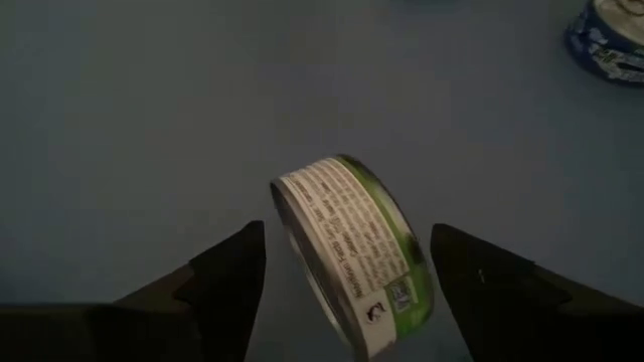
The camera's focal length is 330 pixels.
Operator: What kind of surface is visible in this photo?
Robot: It is a plain, smooth, blue-grey surface in dim light.
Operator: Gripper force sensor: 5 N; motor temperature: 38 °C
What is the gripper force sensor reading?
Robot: The gripper force sensor reads 5 N.
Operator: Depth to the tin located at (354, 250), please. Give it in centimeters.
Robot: 10.8 cm.
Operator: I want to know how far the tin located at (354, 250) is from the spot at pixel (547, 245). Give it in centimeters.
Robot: 15.3 cm.
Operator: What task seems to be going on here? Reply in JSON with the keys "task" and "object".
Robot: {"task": "grasping or releasing", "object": "tin with a white and green label"}
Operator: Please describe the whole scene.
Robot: A short round tin with a white and green label lies on its side on a plain blue-grey surface, between two dark gripper fingers. Part of a blue and white can shows in the top right corner. The lighting is dim.
